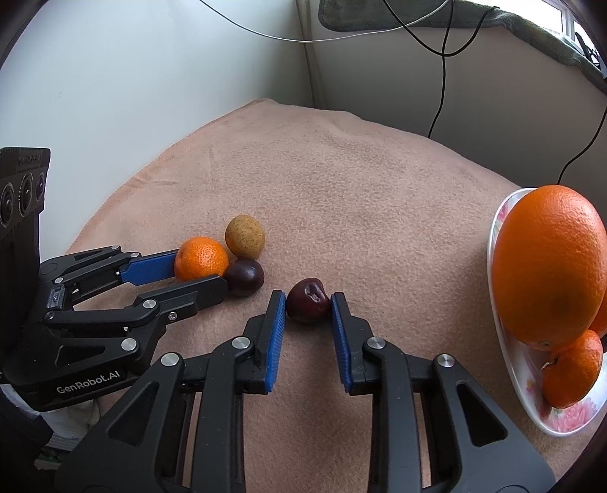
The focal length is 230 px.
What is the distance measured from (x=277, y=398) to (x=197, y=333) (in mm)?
62

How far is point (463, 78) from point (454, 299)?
0.311 meters

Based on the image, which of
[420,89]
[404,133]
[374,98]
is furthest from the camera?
[374,98]

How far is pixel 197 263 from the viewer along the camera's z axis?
12.4 cm

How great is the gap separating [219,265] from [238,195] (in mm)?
83

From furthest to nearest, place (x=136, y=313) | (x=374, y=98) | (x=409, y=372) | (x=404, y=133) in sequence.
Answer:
1. (x=374, y=98)
2. (x=404, y=133)
3. (x=136, y=313)
4. (x=409, y=372)

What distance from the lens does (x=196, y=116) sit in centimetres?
28.3

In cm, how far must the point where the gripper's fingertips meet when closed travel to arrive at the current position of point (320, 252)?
3.5

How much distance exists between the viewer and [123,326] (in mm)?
75

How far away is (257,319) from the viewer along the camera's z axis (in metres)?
0.099

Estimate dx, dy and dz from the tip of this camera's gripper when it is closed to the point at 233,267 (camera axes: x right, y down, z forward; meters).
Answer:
(-0.043, -0.020, 0.003)

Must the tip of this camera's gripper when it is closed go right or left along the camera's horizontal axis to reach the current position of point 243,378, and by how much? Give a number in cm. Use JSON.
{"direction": "left", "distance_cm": 2.1}

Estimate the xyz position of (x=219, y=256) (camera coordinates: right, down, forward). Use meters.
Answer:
(-0.051, 0.010, 0.132)

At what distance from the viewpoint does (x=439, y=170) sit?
0.583ft

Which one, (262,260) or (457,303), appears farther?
(262,260)

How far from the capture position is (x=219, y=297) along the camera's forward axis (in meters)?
0.127

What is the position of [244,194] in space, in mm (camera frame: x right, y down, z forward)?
(-52, -39, 195)

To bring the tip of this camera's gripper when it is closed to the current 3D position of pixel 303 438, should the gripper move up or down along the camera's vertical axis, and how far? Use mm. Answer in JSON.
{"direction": "down", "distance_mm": 59}

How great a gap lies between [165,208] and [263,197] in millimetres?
109

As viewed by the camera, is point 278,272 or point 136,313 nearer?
point 136,313

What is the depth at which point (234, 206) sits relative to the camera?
187 mm

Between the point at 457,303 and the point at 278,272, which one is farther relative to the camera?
the point at 278,272

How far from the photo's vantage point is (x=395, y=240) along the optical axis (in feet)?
0.471

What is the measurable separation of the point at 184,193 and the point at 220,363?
0.198 metres

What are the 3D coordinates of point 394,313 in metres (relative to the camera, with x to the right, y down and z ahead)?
(0.049, 0.041, 0.117)

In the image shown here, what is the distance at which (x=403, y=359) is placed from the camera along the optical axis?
67 mm

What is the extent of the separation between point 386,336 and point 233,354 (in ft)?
0.259
